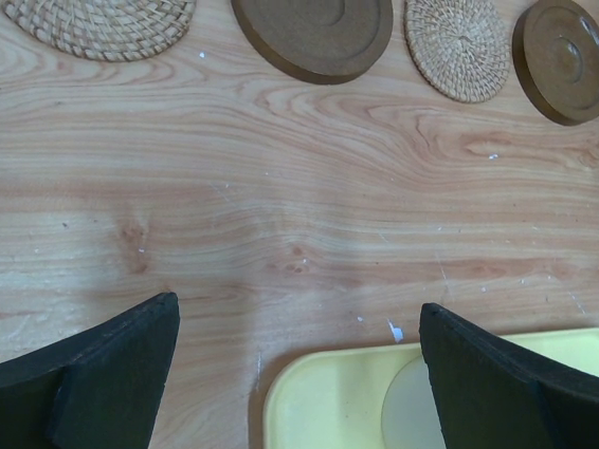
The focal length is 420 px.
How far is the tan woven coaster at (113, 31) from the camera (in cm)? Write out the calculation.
Actual span ≈ 8.0 cm
Edge pixels: (24, 30), (186, 30)
Span in the image = 186 - 24 = 162 px
Depth = focal length · actual span / span in the image = 420 · 8.0 / 162 = 20.7 cm
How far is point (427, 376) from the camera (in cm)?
24.1
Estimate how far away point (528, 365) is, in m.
0.088
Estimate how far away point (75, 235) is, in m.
0.206
